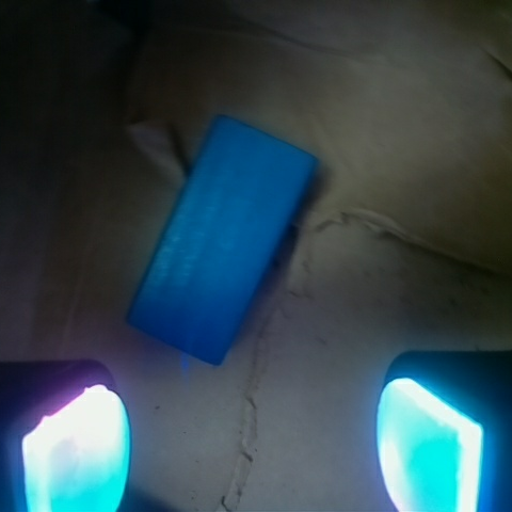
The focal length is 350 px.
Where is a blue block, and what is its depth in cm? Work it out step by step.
Location: (251, 178)
Edge pixels: (173, 345), (269, 136)
Apparent size = √((269 − 173)² + (345 − 136)²) = 230 px
Real size ≈ 6.4 cm
Depth = focal length × real size / apparent size = 350 × 6.4 / 230 = 9.7 cm
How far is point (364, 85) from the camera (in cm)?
11.1
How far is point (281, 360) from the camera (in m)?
0.114
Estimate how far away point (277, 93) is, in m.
0.111
